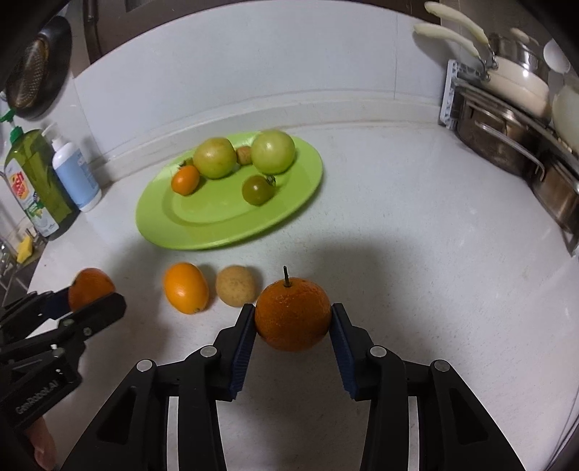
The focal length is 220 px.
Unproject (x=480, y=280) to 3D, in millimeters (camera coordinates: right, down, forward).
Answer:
(163, 27, 140)

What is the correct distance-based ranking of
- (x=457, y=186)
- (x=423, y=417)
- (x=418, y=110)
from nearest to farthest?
(x=423, y=417) < (x=457, y=186) < (x=418, y=110)

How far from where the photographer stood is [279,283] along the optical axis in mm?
111

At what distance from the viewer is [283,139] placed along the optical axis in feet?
0.698

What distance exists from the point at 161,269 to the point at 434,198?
29.1cm

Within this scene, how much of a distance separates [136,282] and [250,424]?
157 mm

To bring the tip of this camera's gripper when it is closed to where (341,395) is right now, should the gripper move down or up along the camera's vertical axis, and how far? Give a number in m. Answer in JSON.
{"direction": "down", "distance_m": 0.048}

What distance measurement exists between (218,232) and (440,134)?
0.450 m

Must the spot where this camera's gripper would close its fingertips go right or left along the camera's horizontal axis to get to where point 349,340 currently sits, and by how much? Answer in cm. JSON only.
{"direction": "right", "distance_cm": 2.2}

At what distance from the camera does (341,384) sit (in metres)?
0.112

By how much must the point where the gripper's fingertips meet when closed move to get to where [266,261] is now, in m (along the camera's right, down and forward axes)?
(-0.022, -0.027, 0.045)

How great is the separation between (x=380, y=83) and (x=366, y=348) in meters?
0.444

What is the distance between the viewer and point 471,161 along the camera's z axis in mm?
268

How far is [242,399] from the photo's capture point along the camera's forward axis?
0.360 ft

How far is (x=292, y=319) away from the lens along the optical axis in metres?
0.097

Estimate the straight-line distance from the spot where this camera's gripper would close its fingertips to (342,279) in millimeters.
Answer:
48

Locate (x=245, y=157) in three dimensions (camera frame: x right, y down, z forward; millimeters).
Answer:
(-57, -110, 249)

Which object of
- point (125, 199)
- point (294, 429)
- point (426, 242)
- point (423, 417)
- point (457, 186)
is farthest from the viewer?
point (125, 199)

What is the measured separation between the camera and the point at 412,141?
30.5 cm

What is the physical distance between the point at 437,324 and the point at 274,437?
0.129m

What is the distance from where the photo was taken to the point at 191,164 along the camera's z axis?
0.787 feet

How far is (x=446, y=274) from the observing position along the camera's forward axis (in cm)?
15.0

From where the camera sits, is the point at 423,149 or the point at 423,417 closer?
the point at 423,417

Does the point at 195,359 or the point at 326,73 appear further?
the point at 326,73

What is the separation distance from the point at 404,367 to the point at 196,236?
17.4 cm

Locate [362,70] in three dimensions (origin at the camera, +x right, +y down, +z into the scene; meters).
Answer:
(0.125, -0.320, 0.290)

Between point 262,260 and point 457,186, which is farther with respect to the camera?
point 457,186
